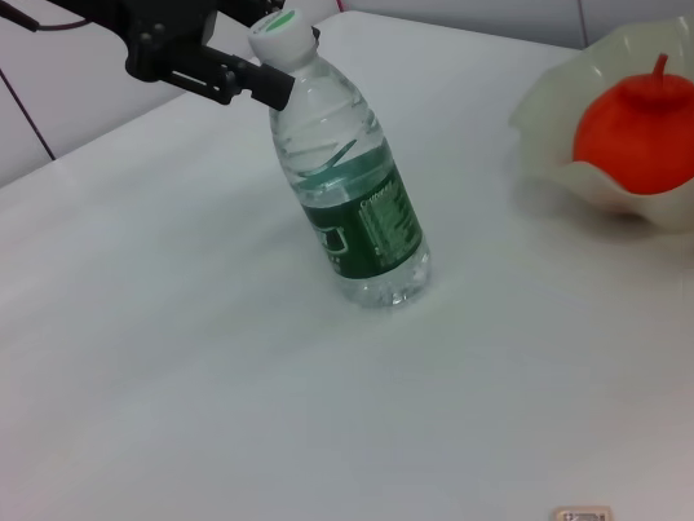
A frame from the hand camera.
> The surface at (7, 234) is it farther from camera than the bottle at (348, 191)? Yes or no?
Yes.
